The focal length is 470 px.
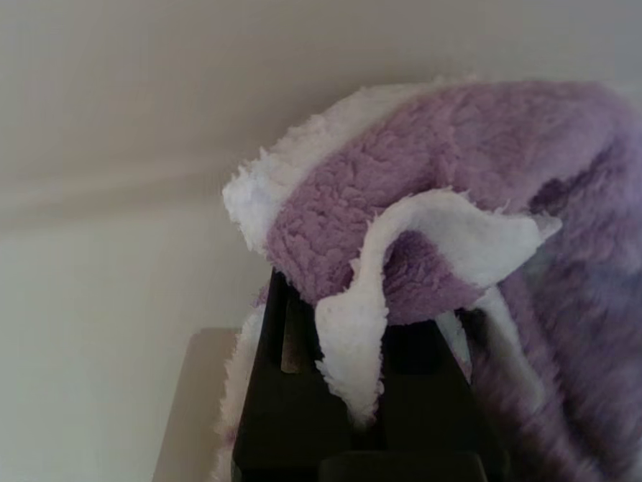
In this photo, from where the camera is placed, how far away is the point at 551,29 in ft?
0.470

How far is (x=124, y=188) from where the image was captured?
0.134 meters

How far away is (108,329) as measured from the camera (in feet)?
0.401

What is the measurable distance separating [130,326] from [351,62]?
0.100 m

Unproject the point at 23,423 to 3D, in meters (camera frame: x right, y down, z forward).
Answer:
(-0.078, 0.048, 0.115)

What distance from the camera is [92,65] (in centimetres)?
14.0

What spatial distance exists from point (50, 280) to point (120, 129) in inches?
1.93

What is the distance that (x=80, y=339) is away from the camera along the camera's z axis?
12.2 centimetres

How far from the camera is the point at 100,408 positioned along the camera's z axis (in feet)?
0.382

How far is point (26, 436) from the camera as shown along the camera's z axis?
11.4 centimetres

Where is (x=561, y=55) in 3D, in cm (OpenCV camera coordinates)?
(7.0, -5.4, 14.1)

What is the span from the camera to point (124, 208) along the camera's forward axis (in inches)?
5.21

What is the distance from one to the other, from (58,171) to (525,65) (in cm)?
14.2

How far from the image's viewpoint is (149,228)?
130 mm

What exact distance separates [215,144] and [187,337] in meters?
0.056

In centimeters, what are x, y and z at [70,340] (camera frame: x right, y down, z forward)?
(-6.8, 2.7, 12.2)

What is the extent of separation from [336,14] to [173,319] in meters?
0.103

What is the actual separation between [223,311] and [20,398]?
0.059 metres
